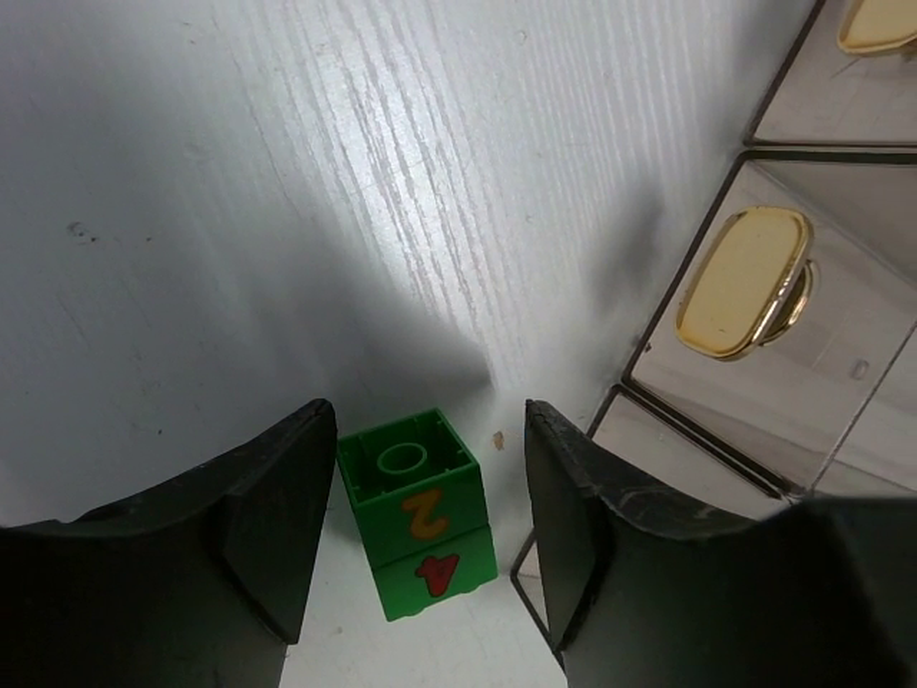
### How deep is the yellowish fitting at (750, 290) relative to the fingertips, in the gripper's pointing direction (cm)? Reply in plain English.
Approximately 1.4 cm.

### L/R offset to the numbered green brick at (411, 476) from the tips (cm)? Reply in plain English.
Maybe 0.3 cm left.

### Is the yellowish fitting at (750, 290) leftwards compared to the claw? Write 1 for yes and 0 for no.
0

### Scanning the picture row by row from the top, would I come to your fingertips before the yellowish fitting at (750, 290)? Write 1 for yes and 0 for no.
0.

